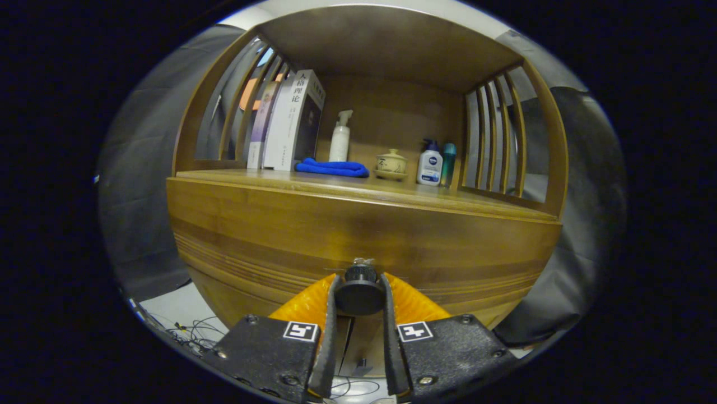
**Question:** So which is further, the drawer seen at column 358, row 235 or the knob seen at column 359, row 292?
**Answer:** the drawer

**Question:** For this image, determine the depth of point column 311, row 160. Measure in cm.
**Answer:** 33.9 cm

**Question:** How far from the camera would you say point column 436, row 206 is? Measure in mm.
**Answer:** 131 mm

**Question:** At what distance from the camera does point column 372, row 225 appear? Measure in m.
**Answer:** 0.129 m

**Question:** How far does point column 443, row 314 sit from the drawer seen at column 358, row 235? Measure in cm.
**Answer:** 8.6 cm

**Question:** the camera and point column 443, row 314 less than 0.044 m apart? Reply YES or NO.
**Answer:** NO

